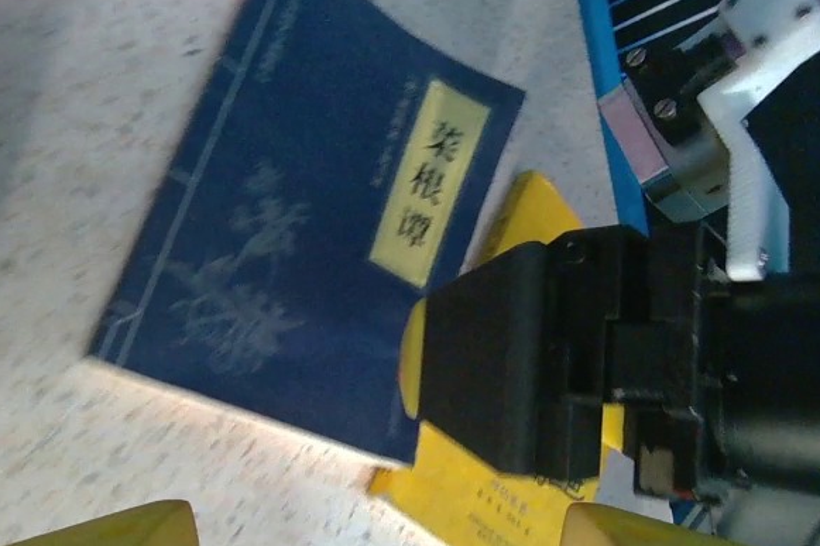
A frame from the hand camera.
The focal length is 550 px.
If the photo were a map with north at the top, would the navy blue book near (299, 233) be north of the yellow book near (484, 522)? Yes
Should someone push the yellow book near (484, 522) leftward, as the camera sees it, to bring it within the gripper's reach? Yes
If you sort the yellow book near (484, 522) and the navy blue book near (299, 233) by negative x ascending, which is at index 0, the yellow book near (484, 522) or the navy blue book near (299, 233)? The yellow book
